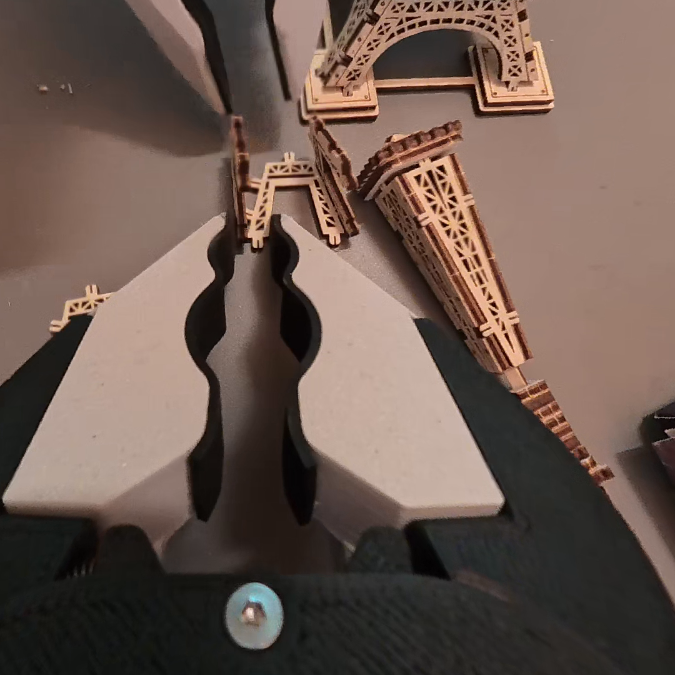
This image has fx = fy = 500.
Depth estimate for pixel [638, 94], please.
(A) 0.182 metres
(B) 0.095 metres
A
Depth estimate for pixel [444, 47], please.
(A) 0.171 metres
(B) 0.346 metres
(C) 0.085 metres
A
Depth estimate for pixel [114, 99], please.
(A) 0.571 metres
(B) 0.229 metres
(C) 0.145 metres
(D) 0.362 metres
C
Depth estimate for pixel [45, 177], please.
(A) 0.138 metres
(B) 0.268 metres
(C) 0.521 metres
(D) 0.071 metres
A
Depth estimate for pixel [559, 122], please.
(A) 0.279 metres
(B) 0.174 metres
B
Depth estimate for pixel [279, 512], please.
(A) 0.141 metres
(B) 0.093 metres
A
